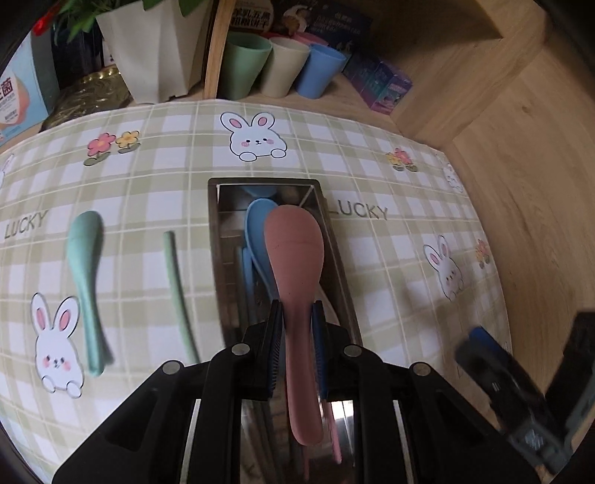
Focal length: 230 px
A string stretched from the surface at (106, 263) to the surface at (317, 170) would measure 9.6 in.
Depth-wise, of the surface at (438, 256) and the surface at (106, 263), the nearer is the surface at (106, 263).
Checking the surface at (417, 129) against the surface at (370, 174), the one with less depth is the surface at (370, 174).
Between the surface at (211, 110) and the surface at (417, 129), the distance is 16.2 in.
The camera depth at the surface at (317, 170) is 10.3 in.
In the real scene, the surface at (438, 256) and the surface at (343, 236) are separated by 6.5 in, point to point.
